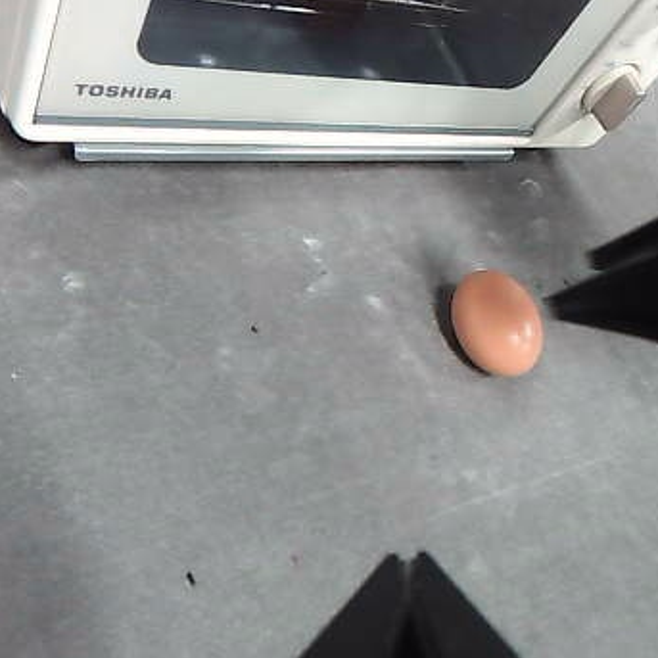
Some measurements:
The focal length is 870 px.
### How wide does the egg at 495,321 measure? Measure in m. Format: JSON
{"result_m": 0.049}

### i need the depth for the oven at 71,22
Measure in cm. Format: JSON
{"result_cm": 32.5}

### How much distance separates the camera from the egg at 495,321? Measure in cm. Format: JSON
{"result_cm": 45.0}

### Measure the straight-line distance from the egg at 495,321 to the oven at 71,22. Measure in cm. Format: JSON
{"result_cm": 23.6}

